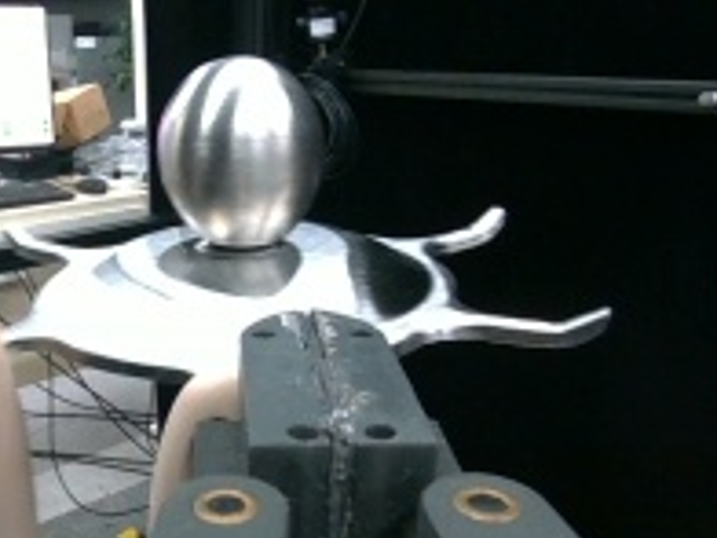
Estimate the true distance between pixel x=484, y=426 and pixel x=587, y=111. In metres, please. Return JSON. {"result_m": 0.54}
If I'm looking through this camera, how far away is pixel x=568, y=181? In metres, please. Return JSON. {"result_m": 1.23}
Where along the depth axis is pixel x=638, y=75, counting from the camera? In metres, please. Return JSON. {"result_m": 1.16}
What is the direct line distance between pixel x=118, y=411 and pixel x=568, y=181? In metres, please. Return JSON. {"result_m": 1.37}
